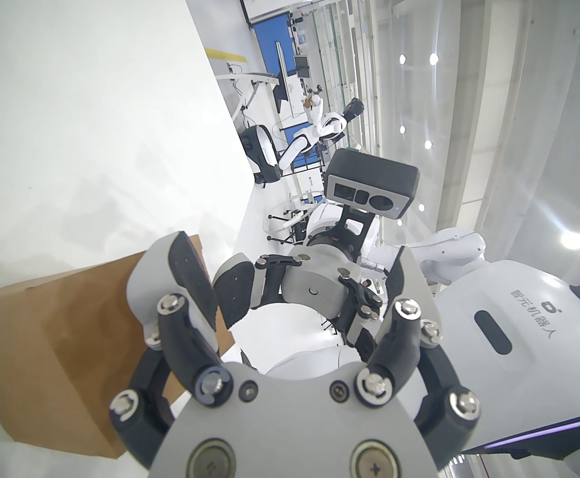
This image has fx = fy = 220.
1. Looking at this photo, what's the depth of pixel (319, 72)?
around 5.55 metres
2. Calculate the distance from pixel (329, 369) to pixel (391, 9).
around 7.03 metres
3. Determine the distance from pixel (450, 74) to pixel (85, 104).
around 6.03 metres
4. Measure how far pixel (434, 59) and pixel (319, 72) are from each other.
around 2.72 metres
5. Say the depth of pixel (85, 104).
around 0.18 metres
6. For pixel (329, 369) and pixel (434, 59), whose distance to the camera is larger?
pixel (434, 59)
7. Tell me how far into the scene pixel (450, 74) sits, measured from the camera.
around 4.07 metres
